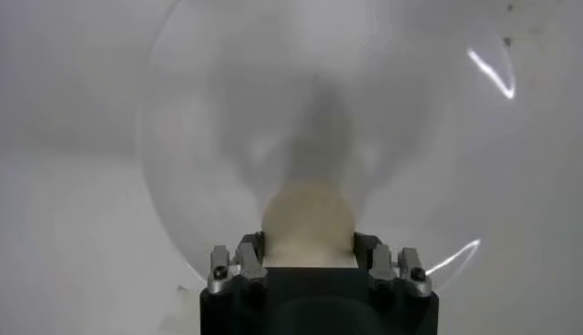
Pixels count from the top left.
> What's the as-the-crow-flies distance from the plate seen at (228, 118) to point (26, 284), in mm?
213 millimetres.
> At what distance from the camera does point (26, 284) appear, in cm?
24.5 centimetres.
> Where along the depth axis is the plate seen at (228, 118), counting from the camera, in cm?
24.0 centimetres.
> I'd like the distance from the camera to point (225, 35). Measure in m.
0.232 metres.
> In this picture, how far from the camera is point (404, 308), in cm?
14.1 centimetres.
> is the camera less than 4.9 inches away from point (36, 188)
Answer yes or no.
No.
